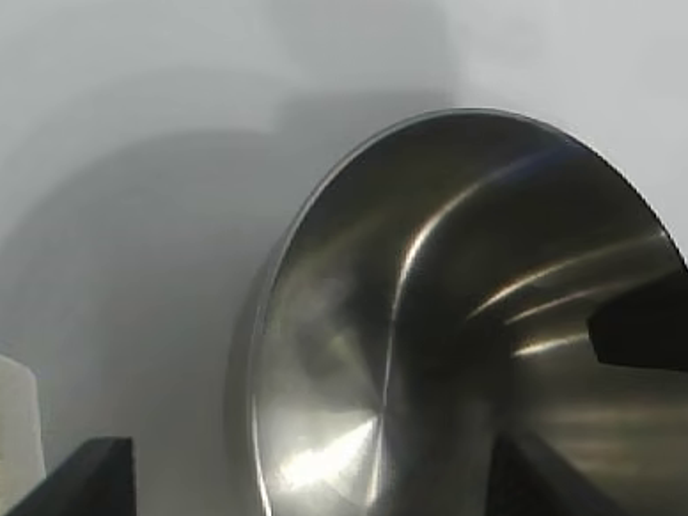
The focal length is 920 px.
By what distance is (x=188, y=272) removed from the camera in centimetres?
36.5

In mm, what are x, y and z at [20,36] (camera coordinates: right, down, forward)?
(-124, -85, 352)

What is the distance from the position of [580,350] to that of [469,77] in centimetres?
14.9

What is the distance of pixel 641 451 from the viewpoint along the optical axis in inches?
14.82

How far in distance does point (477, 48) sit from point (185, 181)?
17.5cm

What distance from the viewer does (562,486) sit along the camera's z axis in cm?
10.3

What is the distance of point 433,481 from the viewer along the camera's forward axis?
1.266 feet

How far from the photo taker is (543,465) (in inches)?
4.30

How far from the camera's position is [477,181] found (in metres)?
0.365

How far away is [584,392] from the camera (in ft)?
1.269

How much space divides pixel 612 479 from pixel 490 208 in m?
0.122

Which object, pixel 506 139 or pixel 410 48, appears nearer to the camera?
pixel 506 139

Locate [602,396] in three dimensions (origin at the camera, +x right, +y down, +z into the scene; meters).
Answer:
(0.108, 0.058, 0.384)

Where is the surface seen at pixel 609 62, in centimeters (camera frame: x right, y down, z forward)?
(14.3, -10.5, 50.5)

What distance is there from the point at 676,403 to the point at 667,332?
0.129ft

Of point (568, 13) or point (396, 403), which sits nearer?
point (396, 403)

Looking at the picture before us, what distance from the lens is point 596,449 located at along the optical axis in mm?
382

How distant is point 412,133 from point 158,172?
0.353 ft

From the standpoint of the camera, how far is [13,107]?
1.130 feet

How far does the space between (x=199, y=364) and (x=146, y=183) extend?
7.5 cm
